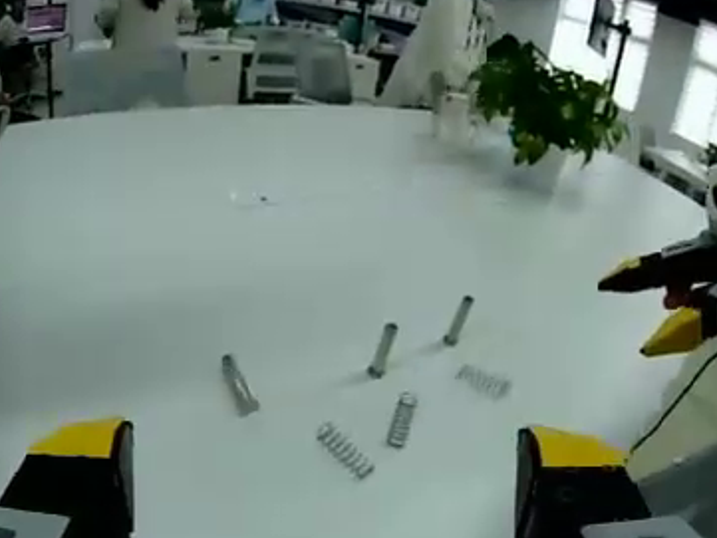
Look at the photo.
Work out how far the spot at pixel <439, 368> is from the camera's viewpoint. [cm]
~40.4 cm.
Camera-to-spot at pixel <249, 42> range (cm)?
~307.1 cm.
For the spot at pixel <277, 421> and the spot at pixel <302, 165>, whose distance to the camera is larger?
The spot at pixel <302, 165>.
